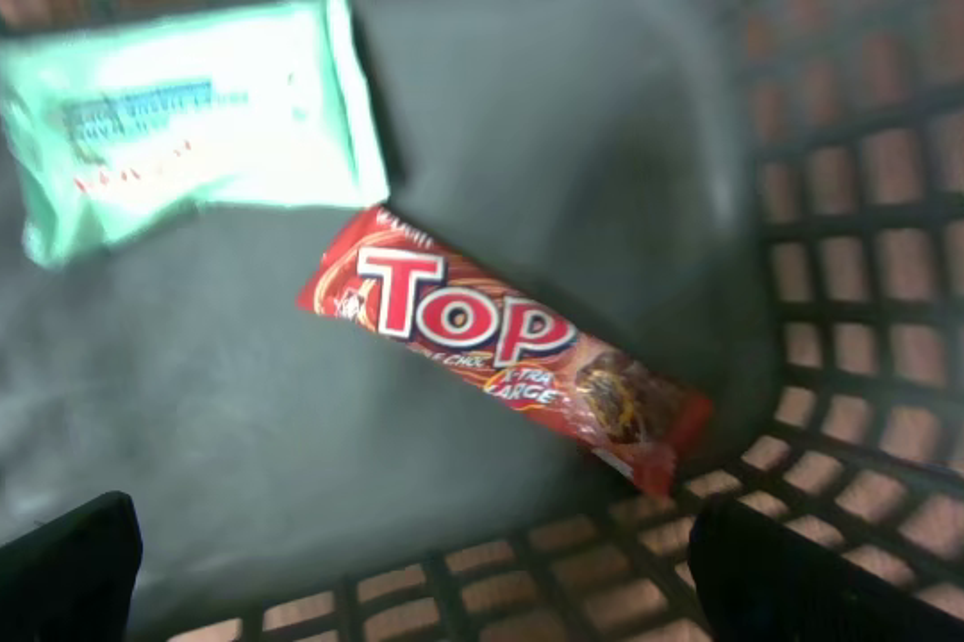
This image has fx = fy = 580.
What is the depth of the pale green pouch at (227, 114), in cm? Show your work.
Real size: about 12.5 cm
Edges: (15, 155), (366, 88)
Apparent size = sqrt((366 - 15)^2 + (155 - 88)^2) = 357 px
Distance = focal length * real size / apparent size = 580 * 12.5 / 357 = 20.3 cm
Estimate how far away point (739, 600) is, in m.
0.082
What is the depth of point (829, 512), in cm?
20.9
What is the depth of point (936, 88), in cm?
18.6
